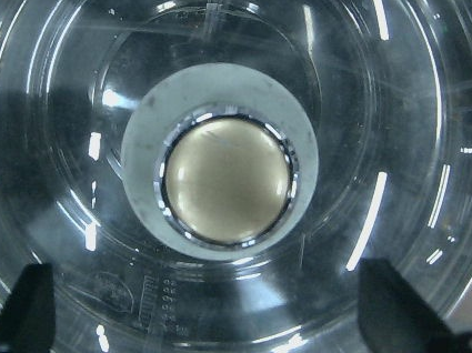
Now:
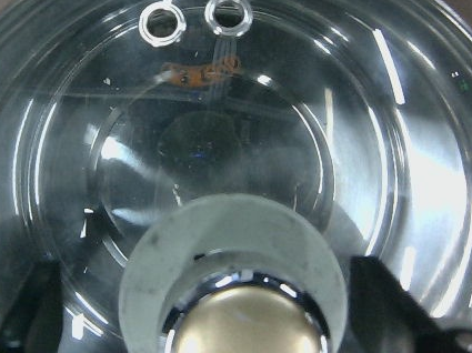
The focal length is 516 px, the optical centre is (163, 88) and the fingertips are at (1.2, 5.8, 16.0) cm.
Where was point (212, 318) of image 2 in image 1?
[199, 145]
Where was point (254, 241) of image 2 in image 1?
[237, 98]
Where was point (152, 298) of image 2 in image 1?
[150, 152]
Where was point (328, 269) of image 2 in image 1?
[301, 128]
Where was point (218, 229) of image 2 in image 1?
[205, 90]
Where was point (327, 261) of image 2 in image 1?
[300, 120]
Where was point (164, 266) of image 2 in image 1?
[160, 125]
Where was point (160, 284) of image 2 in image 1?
[156, 140]
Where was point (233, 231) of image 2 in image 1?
[219, 91]
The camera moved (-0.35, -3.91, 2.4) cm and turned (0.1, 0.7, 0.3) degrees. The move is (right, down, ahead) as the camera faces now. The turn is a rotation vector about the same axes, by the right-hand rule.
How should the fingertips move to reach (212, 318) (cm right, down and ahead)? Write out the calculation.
Same point in image 1: (199, 145)
Lens distortion: small
Without the rotation = (199, 145) rotated by (-0.1, -0.7, -0.3) degrees = (193, 146)
Shift in y = 146 − 318 = -172 px
Pixels from centre = 146 − 88 = 58 px
Depth = (focal length × move down − pixels from centre × move ahead) ÷ shift = (516 × (-3.91) − 58 × 2.4) ÷ (-172) = (-2017.56 − 139.2) ÷ (-172) = -2156.76 ÷ (-172) = 12.5 cm
Right of the camera = (x − centre x) × depth ÷ focal length = (212 − 163) × 12.5 ÷ 516 = 1.2 cm
Down from the camera = (y − centre y) × depth ÷ focal length = (318 − 88) × 12.5 ÷ 516 = 5.6 cm
From the fingertips = (right, down, depth) − fingertips = (1.2, 5.6, 12.5) − (1.2, 5.8, 16.0) = (0.0, -0.2, -3.5) cm
Is that point where the fingertips would close? maybe
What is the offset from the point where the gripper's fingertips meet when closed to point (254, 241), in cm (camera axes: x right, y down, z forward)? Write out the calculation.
Same point in image 1: (237, 98)
Lens distortion: small
Without the rotation = (237, 98) rotated by (-0.1, -0.7, -0.3) degrees = (231, 99)
Shift in y = 99 − 241 = -142 px
Pixels from centre = 99 − 88 = 11 px
Depth = (focal length × move down − pixels from centre × move ahead) ÷ shift = (516 × (-3.91) − 11 × 2.4) ÷ (-142) = (-2017.56 − 26.4) ÷ (-142) = -2043.96 ÷ (-142) = 14.4 cm
Right of the camera = (x − centre x) × depth ÷ focal length = (254 − 163) × 14.4 ÷ 516 = 2.5 cm
Down from the camera = (y − centre y) × depth ÷ focal length = (241 − 88) × 14.4 ÷ 516 = 4.3 cm
From the fingertips = (right, down, depth) − fingertips = (2.5, 4.3, 14.4) − (1.2, 5.8, 16.0) = (1.3, -1.5, -1.6) cm
Is that point where the fingertips would close? maybe
